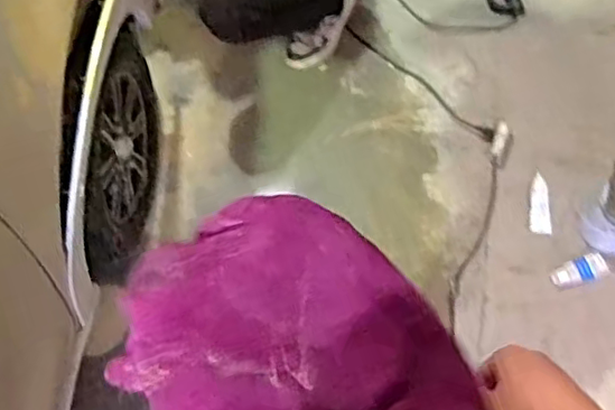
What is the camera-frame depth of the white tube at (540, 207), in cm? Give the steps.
Edges: (537, 172), (541, 234)
Physical size across the line of sight ≈ 15.3 cm
Size in pixels = √((541 − 537)² + (234 − 172)²) = 62 px
Focal length ≈ 660 px
Distance = focal length × physical size / size in pixels = 660 × 15.3 / 62 = 162.9 cm
